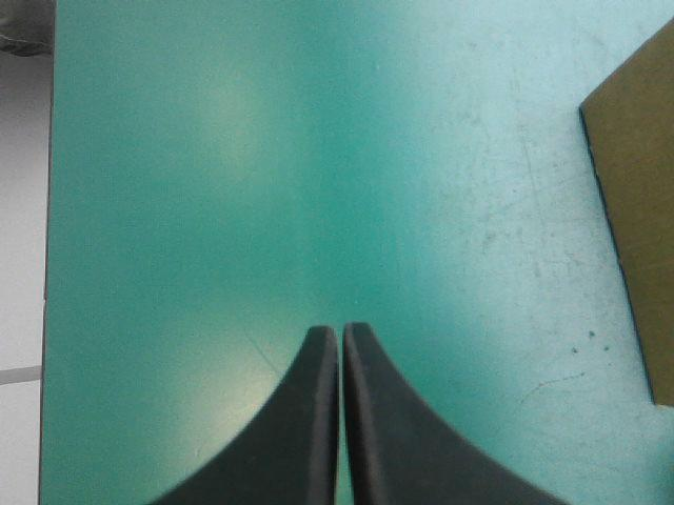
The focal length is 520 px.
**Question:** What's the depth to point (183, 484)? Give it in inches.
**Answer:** 2.5 in.

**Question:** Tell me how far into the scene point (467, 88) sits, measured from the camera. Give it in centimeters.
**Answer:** 35.0 cm.

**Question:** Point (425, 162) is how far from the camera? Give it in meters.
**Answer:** 0.346 m.

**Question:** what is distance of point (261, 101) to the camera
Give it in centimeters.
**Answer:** 38.4 cm.

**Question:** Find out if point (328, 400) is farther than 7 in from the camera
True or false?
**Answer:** False.

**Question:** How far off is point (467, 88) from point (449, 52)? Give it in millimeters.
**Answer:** 30 mm.

